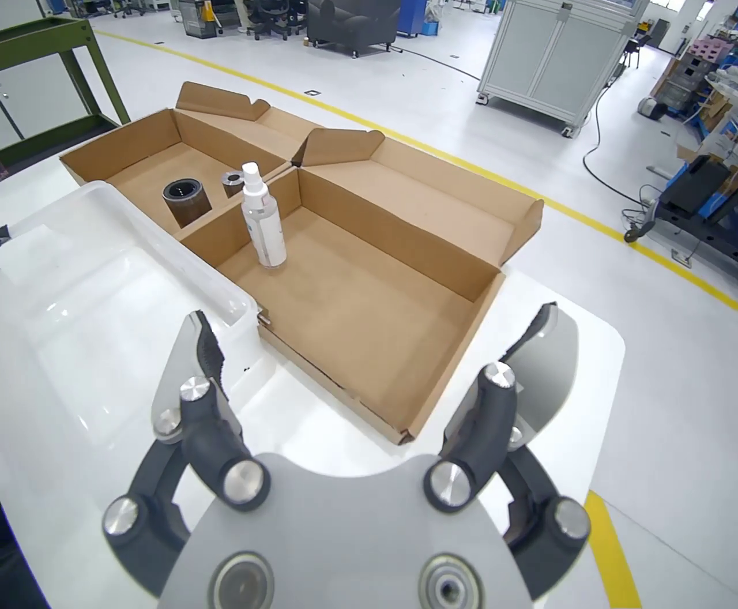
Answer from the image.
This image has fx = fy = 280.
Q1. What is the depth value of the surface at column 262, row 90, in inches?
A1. 91.2 inches

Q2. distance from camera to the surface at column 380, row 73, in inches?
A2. 112.7 inches

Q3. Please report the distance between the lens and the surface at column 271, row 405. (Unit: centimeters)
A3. 28.5 centimeters

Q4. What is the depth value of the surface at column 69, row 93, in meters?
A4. 1.195 meters

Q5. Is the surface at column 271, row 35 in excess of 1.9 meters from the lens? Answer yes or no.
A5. yes

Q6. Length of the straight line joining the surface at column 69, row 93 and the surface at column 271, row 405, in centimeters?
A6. 192.3 centimeters

